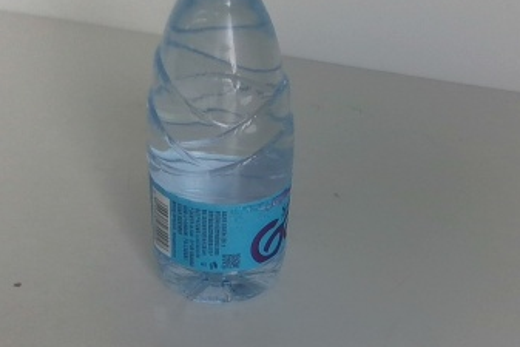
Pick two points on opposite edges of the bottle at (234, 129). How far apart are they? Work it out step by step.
Physical span ≈ 6.4 cm
Endpoints: (150, 129), (292, 129)
Span in the image = 292 - 150 = 142 px
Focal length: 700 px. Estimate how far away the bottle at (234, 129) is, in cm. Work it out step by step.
Depth = focal length × physical span / span in the image = 700 × 6.4 / 142 = 31.5 cm
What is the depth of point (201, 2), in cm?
27.3
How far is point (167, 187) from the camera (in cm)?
31.0
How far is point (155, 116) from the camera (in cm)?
29.8
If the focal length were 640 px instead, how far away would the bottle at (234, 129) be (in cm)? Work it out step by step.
Depth = focal length × physical span / span in the image = 640 × 6.4 / 142 = 28.8 cm
